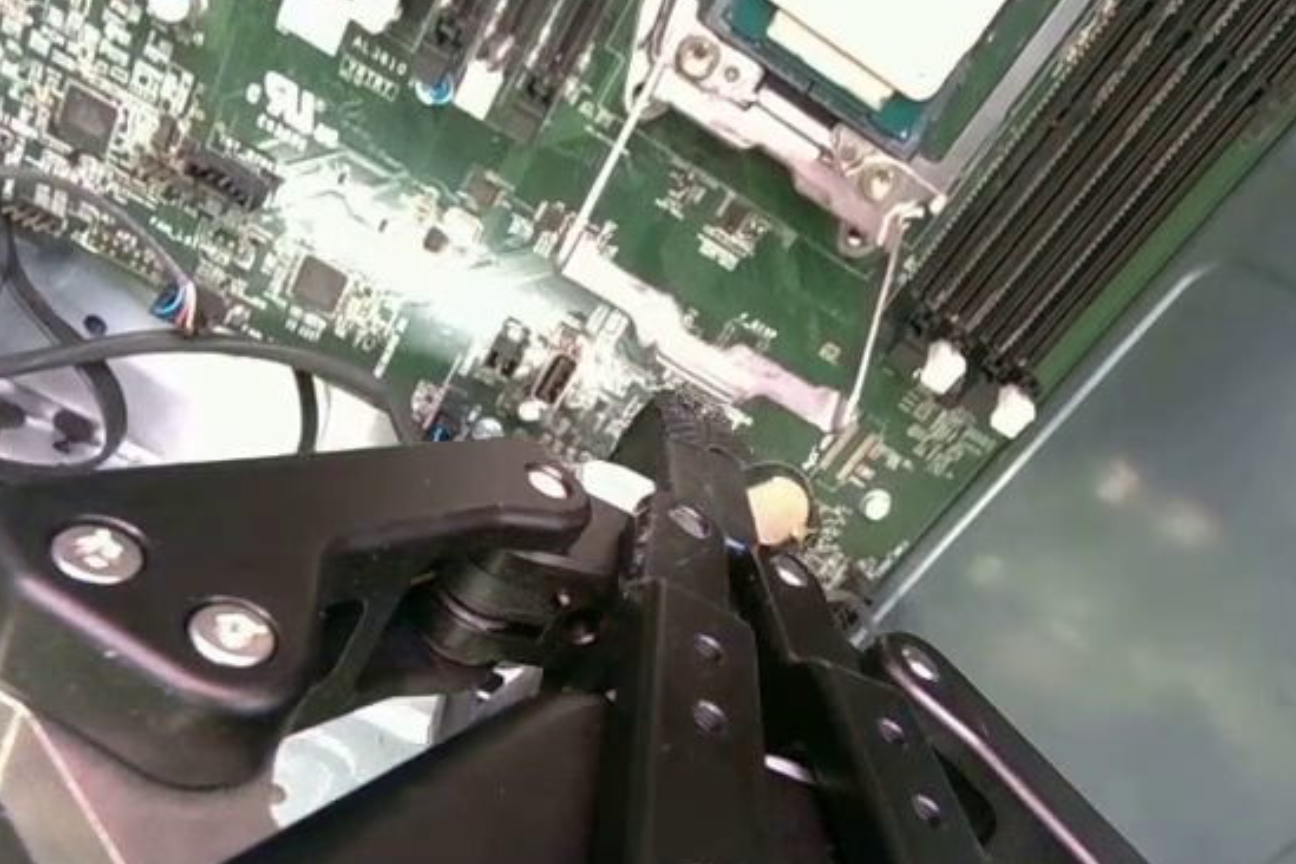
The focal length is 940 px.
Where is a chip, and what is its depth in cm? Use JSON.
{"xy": [86, 121], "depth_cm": 20.2}
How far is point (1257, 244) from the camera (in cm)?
19.0
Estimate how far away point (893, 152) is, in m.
0.195
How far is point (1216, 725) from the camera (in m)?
0.146
